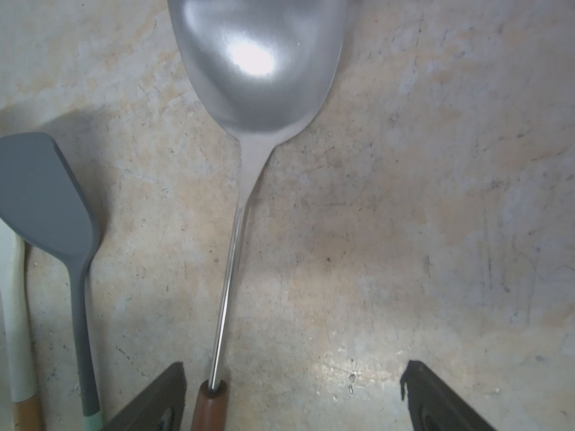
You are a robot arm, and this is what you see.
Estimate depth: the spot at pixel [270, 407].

0.157 m from the camera.

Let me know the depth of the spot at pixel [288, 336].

Around 0.153 m.

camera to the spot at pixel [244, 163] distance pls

Its depth is about 0.163 m.

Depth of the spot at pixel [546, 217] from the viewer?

Maybe 0.111 m.

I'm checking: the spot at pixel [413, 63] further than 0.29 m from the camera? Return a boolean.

False

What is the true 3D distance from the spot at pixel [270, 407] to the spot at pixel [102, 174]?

About 0.211 m apart.

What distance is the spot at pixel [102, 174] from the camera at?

Estimated at 0.205 m.

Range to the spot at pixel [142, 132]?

It's 0.192 m away.

